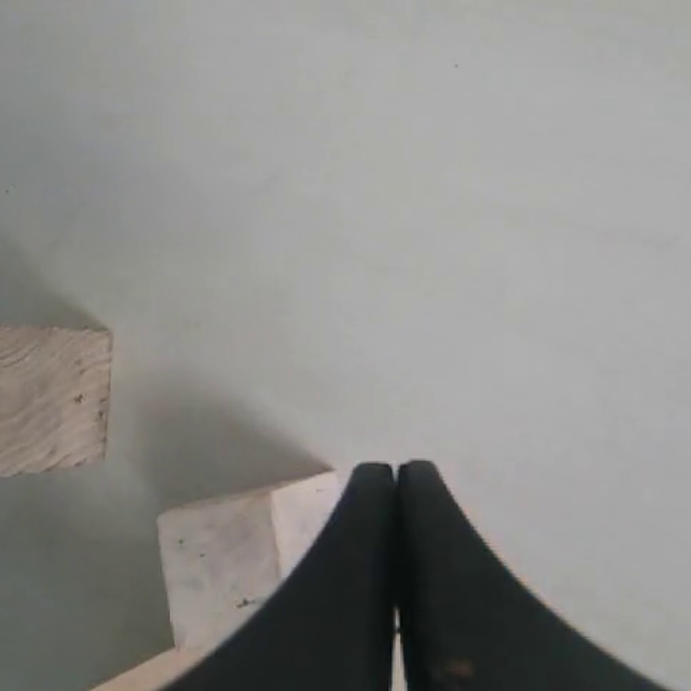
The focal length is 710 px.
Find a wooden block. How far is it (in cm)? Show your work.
Location: (19, 395)
Endpoints: (15, 473), (19, 327)
Span in pixels = sqrt((19 - 15)^2 + (473 - 327)^2) = 146 px
Actual span: about 4.9 cm
Distance = focal length * actual span / span in pixels = 710 * 4.9 / 146 = 23.8 cm
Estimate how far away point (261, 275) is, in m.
0.248
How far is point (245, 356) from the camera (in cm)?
24.8
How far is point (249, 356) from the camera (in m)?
0.247
